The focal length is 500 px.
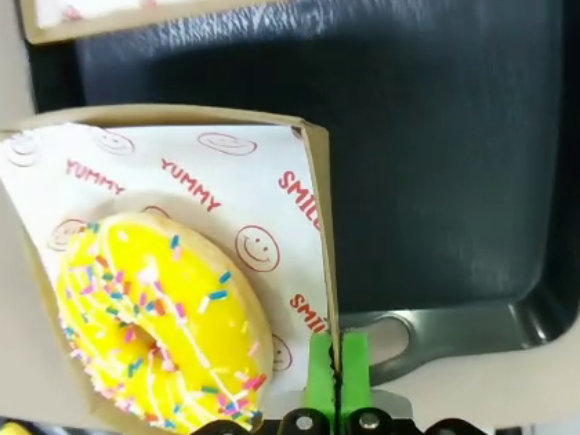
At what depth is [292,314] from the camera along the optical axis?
0.518 ft

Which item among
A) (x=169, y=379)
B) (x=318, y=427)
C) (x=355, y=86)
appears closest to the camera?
(x=318, y=427)

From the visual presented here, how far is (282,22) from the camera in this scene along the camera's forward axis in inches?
8.87

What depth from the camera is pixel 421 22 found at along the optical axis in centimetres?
21.8

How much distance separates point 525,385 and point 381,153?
20.3 cm

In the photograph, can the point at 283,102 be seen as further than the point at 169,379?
Yes

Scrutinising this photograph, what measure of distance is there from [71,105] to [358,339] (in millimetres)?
200

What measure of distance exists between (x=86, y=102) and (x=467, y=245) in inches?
8.81

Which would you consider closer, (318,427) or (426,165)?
(318,427)

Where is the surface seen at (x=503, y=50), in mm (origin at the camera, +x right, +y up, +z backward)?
(102, 82, -219)

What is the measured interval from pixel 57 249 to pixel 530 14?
0.227 metres

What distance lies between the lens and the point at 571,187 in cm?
23.5

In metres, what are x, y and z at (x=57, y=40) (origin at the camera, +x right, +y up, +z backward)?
(-0.121, 0.090, -0.229)

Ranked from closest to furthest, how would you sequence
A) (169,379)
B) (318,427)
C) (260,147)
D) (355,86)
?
(318,427)
(260,147)
(169,379)
(355,86)

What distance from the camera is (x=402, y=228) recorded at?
267 millimetres

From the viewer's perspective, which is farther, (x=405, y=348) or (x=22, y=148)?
(x=405, y=348)

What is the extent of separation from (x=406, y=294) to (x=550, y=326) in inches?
3.55

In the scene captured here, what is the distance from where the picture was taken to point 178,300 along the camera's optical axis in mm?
140

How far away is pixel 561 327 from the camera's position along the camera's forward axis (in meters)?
0.260

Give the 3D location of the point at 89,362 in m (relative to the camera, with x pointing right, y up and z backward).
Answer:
(-0.075, -0.053, -0.170)

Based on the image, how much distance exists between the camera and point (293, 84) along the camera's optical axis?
0.781 ft

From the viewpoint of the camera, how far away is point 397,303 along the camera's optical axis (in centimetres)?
28.9

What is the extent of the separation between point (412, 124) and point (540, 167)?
7.5 cm
